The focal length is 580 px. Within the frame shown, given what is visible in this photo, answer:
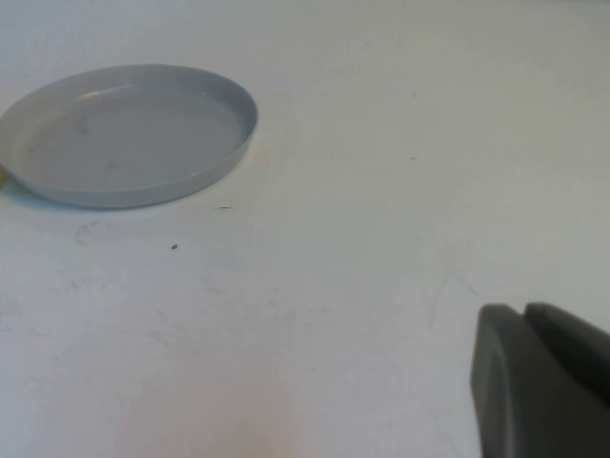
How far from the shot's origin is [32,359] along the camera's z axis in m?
0.293

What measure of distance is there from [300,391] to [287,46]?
0.407m

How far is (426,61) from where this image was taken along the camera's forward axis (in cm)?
55.4

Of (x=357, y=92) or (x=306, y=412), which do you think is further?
(x=357, y=92)

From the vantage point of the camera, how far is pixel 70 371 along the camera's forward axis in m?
0.287

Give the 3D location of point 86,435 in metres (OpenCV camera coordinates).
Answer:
(-0.097, 0.087, 0.261)

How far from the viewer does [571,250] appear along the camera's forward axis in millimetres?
350

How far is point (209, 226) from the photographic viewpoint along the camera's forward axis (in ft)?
1.213

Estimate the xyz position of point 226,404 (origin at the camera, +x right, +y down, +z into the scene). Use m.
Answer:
(-0.036, 0.076, 0.272)

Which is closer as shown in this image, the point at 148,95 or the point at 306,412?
the point at 306,412

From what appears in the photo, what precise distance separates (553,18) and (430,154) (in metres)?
0.321

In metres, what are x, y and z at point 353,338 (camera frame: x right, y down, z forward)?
(0.026, 0.050, 0.301)

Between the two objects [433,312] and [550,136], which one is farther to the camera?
[550,136]

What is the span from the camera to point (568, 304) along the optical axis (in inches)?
12.49

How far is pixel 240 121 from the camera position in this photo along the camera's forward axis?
452 mm

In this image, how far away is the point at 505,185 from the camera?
0.401 m

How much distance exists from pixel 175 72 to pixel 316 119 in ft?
0.409

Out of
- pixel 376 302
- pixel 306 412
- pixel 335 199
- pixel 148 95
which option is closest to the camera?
pixel 306 412

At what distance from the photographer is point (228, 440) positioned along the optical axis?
25.8 cm

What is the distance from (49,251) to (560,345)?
1.063 feet

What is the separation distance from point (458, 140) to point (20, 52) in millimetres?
432

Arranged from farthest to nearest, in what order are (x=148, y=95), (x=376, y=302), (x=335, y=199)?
(x=148, y=95)
(x=335, y=199)
(x=376, y=302)

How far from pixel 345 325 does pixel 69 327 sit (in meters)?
0.146
